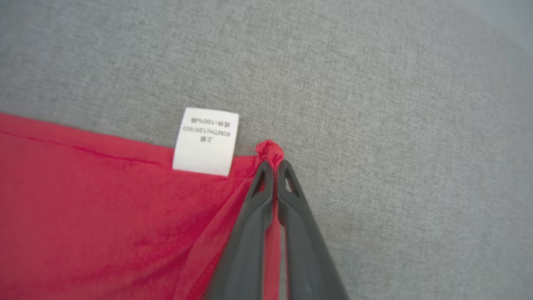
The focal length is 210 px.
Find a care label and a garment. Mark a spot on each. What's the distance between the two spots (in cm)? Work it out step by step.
Care label: at (204, 149), depth ≈ 9.9 cm
Garment: at (117, 222), depth ≈ 9.0 cm
Offset in the image plane ≈ 4.9 cm
Depth offset = 9.9 − 9.0 = 0.9 cm
Total distance = √(offset in the image plane² + depth offset²) = √(4.9² + 0.9²) = 5.0 cm
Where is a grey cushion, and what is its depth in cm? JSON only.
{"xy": [384, 84], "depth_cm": 13.6}
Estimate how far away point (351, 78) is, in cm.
13.1
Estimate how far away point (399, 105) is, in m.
0.136
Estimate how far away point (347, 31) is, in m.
0.137
